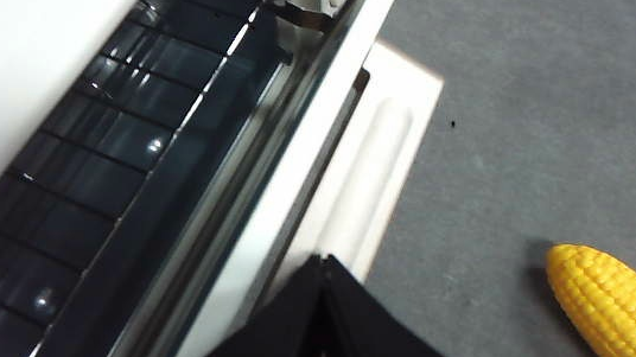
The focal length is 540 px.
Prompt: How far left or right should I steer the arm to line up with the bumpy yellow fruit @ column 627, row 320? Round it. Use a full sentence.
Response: Lining my fingers up with the bumpy yellow fruit @ column 627, row 320 takes a sideways move of 15 centimeters to the right.

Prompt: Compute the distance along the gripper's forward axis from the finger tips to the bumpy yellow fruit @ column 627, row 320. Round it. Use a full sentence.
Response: Moving straight along its axis, the tool tip reaches the level of the bumpy yellow fruit @ column 627, row 320 after 11 centimeters.

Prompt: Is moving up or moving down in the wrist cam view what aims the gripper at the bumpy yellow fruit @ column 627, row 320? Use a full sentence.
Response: Going by the hand-eye camera, the hand must shift toward the bumpy yellow fruit @ column 627, row 320 down.

